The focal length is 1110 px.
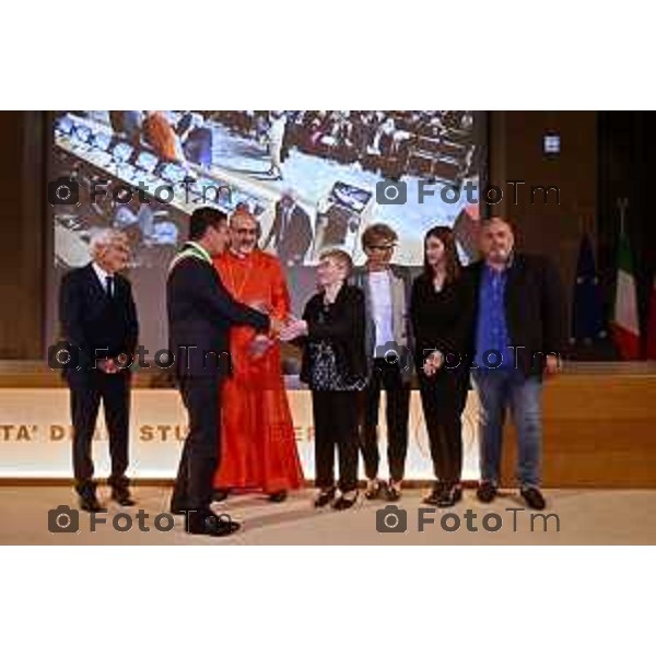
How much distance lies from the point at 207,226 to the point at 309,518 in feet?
3.66

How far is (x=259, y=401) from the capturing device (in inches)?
159

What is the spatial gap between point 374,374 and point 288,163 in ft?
2.82

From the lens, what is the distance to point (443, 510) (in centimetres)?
400

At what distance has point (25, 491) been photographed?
13.1 ft

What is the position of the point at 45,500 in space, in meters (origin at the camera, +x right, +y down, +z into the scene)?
(-1.02, 0.62, 3.99)

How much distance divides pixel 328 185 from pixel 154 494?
1.31 meters

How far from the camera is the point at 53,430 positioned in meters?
4.04

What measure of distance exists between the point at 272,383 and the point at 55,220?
39.4 inches

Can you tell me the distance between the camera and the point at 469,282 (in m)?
4.03

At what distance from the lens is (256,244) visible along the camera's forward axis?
13.2 feet

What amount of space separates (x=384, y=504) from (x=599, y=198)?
54.7 inches

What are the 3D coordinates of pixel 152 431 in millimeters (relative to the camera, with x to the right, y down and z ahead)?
(-638, 375, 4031)

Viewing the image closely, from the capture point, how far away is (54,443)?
13.3ft

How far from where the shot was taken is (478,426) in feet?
13.5

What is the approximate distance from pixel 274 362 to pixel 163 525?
705 millimetres

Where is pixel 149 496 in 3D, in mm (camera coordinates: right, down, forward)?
(-646, 611, 4012)

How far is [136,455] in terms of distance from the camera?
13.3 ft
